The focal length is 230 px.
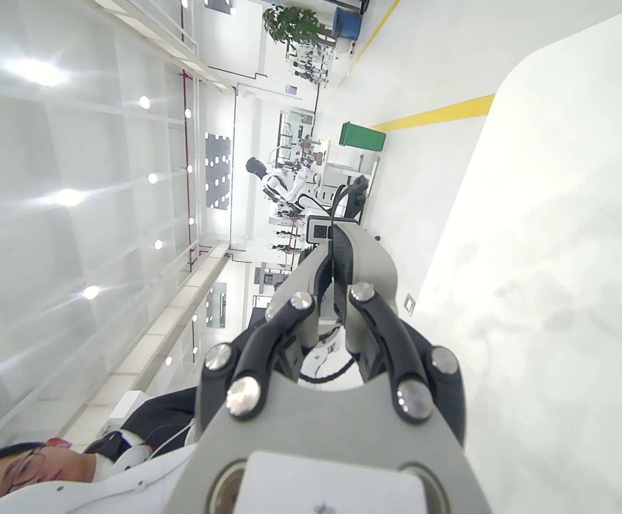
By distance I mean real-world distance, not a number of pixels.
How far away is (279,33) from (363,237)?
6.041 m

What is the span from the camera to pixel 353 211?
2.712m

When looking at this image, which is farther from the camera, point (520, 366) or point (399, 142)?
point (399, 142)

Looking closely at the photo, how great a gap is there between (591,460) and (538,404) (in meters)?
0.051

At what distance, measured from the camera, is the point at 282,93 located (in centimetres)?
621.4

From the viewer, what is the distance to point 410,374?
2.53 inches

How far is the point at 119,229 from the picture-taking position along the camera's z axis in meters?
4.869

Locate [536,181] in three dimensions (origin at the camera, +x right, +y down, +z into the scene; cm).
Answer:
(27.9, -9.4, 24.5)

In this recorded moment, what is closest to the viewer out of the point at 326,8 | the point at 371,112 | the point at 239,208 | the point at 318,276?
the point at 318,276

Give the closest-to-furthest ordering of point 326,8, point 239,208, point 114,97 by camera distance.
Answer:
point 326,8 < point 114,97 < point 239,208

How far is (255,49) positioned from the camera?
225.11 inches

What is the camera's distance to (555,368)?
0.220 meters

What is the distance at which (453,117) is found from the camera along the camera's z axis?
1312 mm

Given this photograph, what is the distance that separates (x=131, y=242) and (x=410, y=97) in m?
5.904

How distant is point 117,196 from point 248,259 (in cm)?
387.7

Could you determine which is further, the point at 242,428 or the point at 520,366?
the point at 520,366

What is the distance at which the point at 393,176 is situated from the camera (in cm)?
205.8

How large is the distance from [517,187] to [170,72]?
25.743 feet

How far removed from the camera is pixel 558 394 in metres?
0.217

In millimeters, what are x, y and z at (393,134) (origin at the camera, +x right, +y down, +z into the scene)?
(856, -1273, 2137)

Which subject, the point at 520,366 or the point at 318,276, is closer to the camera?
the point at 318,276

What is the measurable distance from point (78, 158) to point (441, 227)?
214.44 inches

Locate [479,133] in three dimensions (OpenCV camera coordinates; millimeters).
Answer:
(935, -686, 1102)
